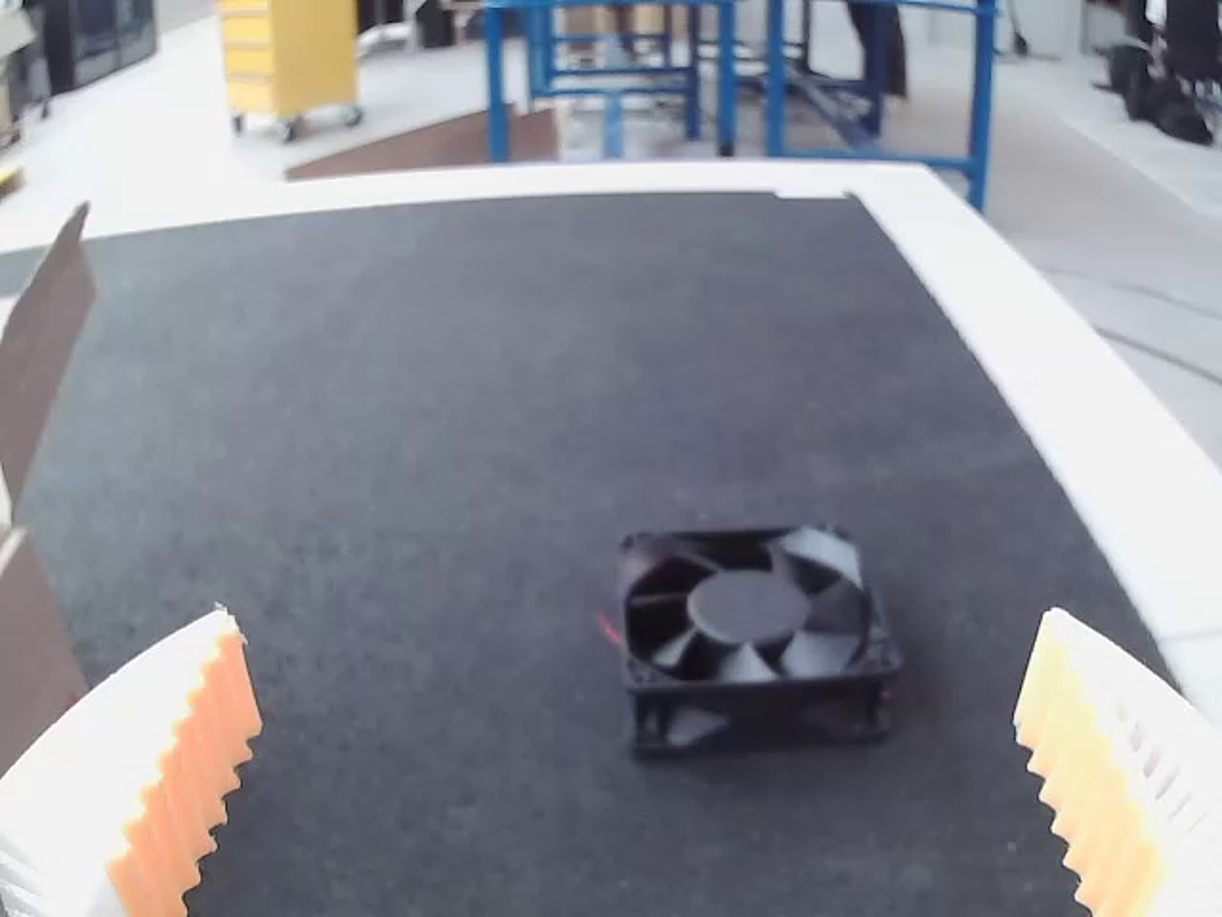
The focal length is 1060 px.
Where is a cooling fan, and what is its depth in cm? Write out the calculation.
Location: (755, 633)
Opposite edges: (624, 645), (887, 628)
Span in pixels = sqrt((887 - 624)^2 + (645 - 628)^2) = 264 px
Real span ≈ 9.2 cm
Distance = focal length * real span / span in pixels = 1060 * 9.2 / 264 = 36.9 cm
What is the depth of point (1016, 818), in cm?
31.7
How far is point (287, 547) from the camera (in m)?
0.461
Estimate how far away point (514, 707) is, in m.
0.374
